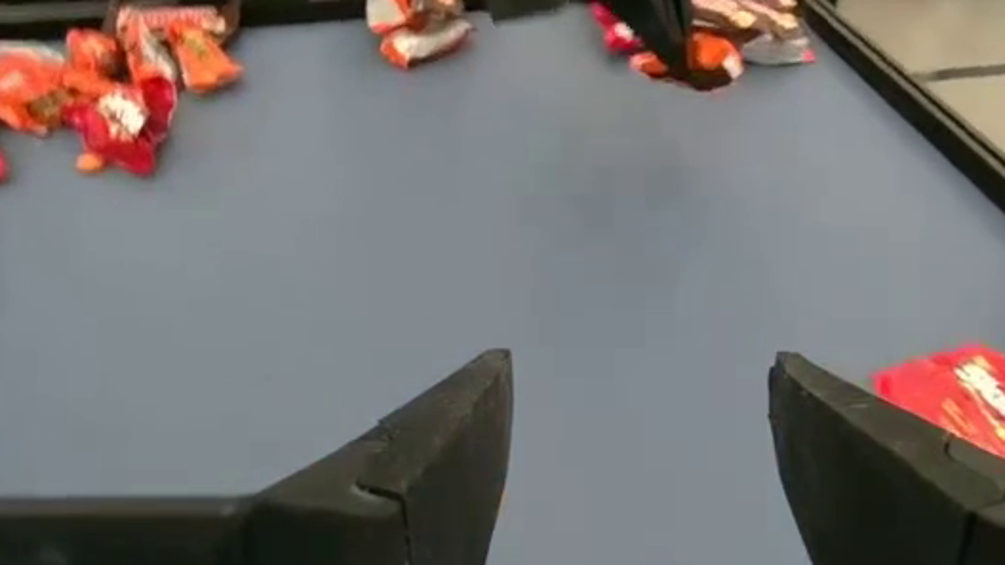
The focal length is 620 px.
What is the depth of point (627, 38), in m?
0.48
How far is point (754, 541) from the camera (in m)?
0.24
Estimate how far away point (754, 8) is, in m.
0.49
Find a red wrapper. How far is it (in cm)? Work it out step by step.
Position in the image: (120, 122)
Edge pixels: (81, 103), (165, 131)
Size in the image = √((165 - 81)² + (131 - 103)²) = 89 px
Actual size ≈ 5.7 cm
Depth = focal length · actual size / size in the image = 620 · 5.7 / 89 = 39.7 cm
